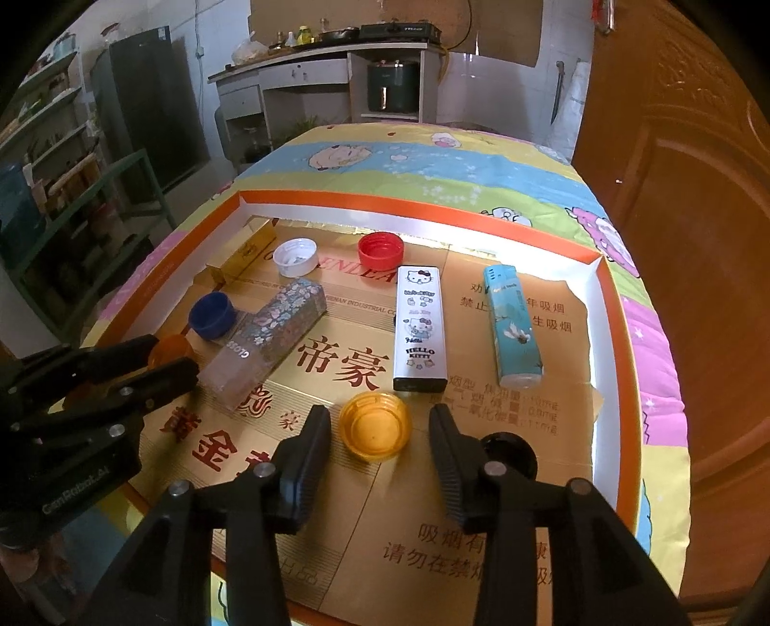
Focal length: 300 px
The yellow cap @ (376, 429) is the target; the vertical direction the teal box @ (513, 328) needs to travel in the image is down.
compared to the yellow cap @ (376, 429), the black cap @ (510, 450) is more to the right in this shot.
The move from the black cap @ (510, 450) to the white cartoon box @ (420, 328) in camera left/right, up/down and forward/back is 3.5 cm left, 5.3 cm up and 3.7 cm forward.
Which way the teal box @ (513, 328) moves to reach the yellow cap @ (376, 429), left or right in the image: left.
